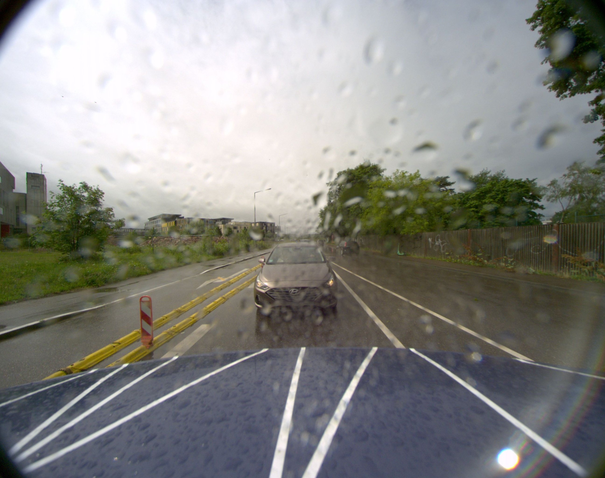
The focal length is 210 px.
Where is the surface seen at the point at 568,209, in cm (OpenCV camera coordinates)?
(6379, -771, 5121)

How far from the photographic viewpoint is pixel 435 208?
19609mm

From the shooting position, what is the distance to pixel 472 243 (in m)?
12.3

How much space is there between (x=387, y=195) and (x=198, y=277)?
17.0 m

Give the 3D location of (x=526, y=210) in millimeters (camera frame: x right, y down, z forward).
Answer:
(52805, -7345, 50425)

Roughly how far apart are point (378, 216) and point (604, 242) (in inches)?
551

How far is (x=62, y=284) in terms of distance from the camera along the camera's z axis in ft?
23.6

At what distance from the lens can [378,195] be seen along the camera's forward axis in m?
20.0

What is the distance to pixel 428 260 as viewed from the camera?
1567 centimetres

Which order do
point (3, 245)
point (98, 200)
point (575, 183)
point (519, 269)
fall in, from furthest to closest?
point (575, 183)
point (3, 245)
point (98, 200)
point (519, 269)

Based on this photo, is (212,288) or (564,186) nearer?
(212,288)

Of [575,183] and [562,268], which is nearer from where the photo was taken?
[562,268]

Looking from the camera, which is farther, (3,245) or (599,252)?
(3,245)

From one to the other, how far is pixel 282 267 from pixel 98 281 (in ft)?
23.2

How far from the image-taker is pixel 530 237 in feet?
30.9

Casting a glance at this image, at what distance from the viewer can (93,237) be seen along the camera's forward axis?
13.5 m

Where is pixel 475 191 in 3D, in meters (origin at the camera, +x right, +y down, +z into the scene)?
(44.73, -12.86, 55.44)

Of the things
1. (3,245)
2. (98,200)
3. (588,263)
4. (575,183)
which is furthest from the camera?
(575,183)

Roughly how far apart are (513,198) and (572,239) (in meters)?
55.2

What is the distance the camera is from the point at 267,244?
40630 millimetres

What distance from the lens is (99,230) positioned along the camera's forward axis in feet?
45.5

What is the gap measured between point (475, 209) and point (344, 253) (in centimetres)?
5007

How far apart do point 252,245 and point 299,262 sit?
2521 cm
